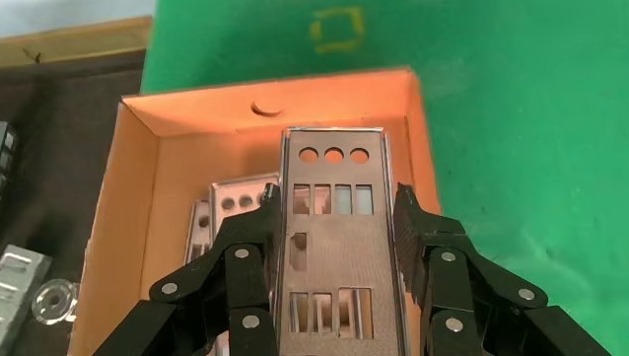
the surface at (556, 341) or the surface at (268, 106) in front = The surface at (556, 341)
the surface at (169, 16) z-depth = 387 mm
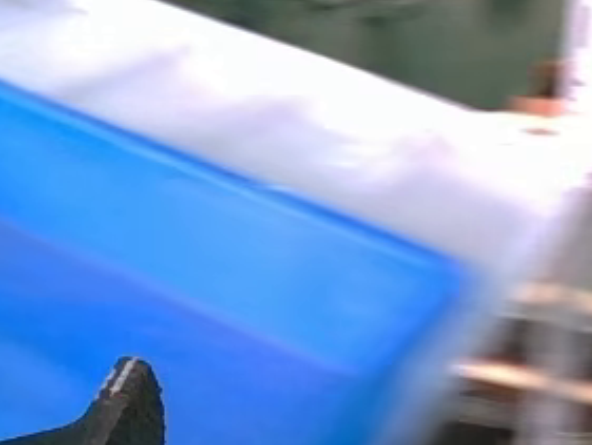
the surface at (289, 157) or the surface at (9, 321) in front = The surface at (9, 321)
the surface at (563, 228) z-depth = 583 mm
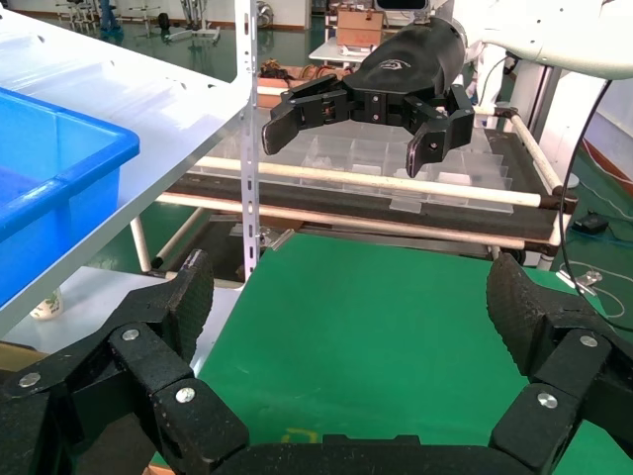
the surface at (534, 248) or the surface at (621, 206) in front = The surface at (534, 248)
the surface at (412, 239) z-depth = 1050 mm
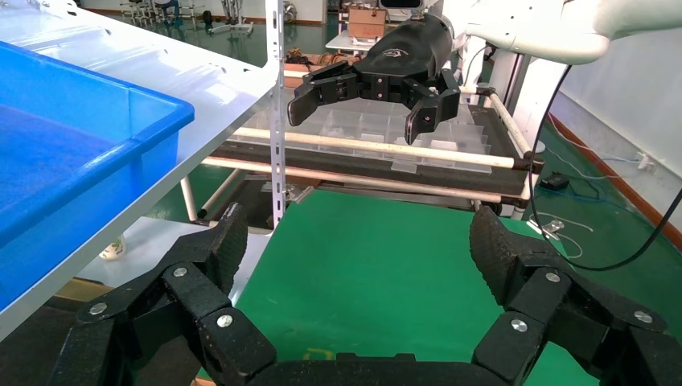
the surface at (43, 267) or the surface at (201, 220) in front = The surface at (43, 267)
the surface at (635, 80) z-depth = 2524 mm
